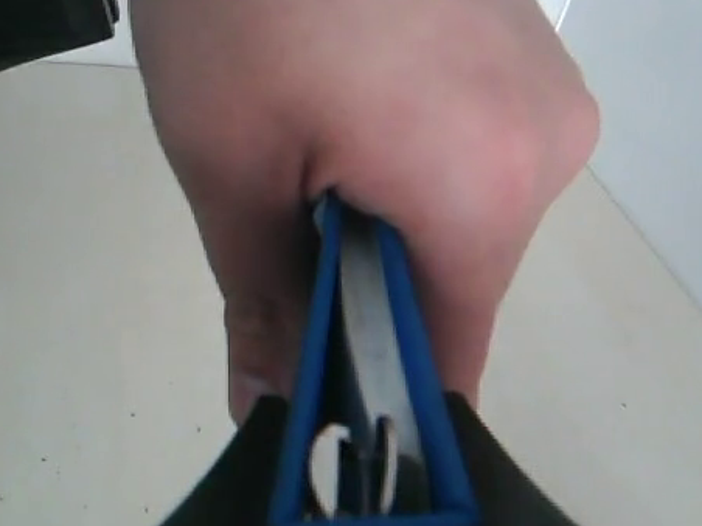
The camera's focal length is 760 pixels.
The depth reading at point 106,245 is 62.9 cm.
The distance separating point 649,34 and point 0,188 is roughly 63.7 cm.
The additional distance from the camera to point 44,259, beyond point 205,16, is 48.3 cm.
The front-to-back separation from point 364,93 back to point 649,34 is 65.3 cm.
